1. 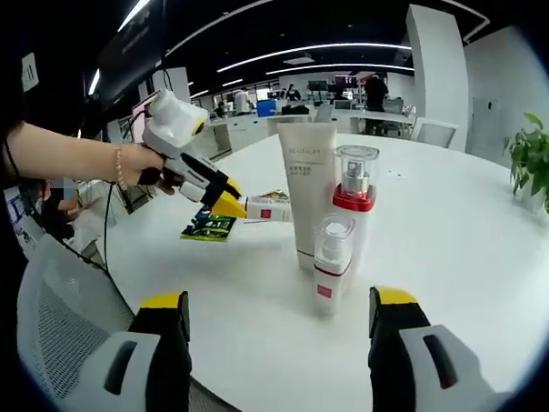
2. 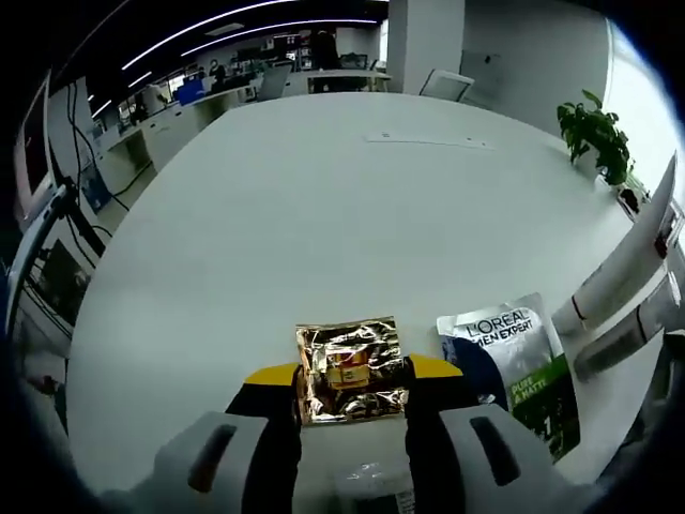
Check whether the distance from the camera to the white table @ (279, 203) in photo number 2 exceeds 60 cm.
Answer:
Nope
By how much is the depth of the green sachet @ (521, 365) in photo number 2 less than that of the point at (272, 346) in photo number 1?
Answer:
5.2 cm
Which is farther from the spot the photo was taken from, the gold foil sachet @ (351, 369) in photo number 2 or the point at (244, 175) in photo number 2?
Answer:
The point at (244, 175) in photo number 2
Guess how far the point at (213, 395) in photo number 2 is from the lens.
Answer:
11.1 cm
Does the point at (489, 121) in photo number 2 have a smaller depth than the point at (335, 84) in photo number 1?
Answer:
Yep
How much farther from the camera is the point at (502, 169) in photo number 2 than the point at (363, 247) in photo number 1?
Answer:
14.4 cm
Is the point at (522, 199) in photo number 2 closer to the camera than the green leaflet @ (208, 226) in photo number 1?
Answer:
Yep
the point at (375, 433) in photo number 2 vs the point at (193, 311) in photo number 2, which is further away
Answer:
The point at (193, 311) in photo number 2
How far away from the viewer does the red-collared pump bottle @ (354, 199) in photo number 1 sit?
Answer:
15.5 cm
